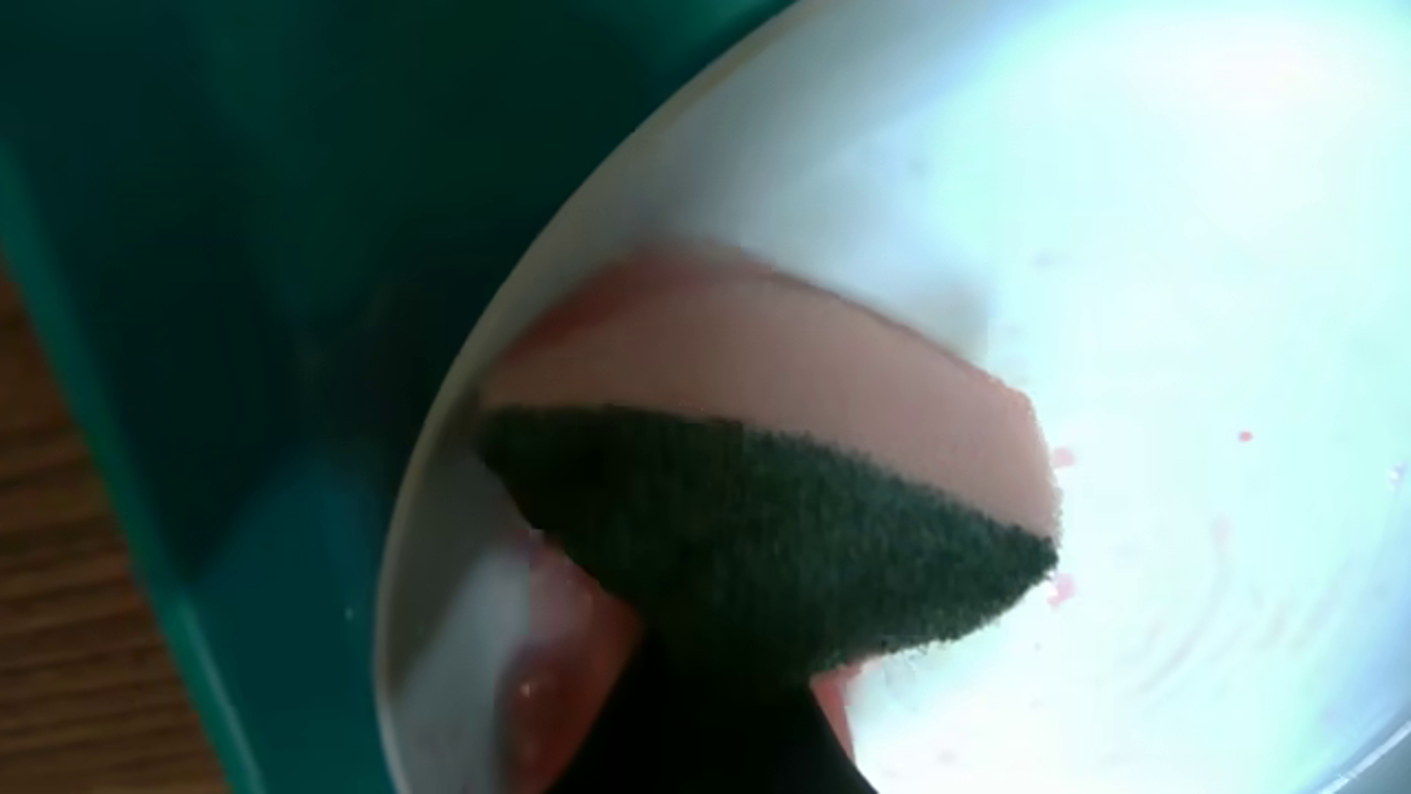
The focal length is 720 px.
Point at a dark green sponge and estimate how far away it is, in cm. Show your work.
Location: (801, 563)
Edges: (719, 675), (783, 434)
Span in pixels = √((783 − 719)² + (675 − 434)²) = 249 px
Real span ≈ 2.6 cm
Depth = focal length × real span / span in pixels = 720 × 2.6 / 249 = 7.5 cm
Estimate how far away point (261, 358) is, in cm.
8.3
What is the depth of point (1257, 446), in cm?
9.9
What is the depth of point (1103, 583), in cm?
10.6
